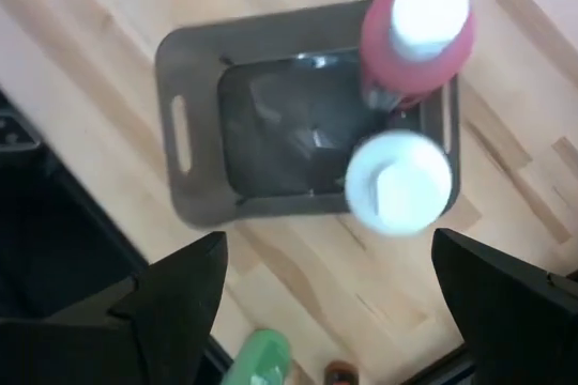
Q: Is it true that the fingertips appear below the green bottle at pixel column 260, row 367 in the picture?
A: no
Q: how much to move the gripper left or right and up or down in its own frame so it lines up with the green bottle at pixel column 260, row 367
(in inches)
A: 1.9 left; 7.1 down
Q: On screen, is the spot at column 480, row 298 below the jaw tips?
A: yes
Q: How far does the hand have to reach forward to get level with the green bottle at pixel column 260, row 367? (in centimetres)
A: 12.2
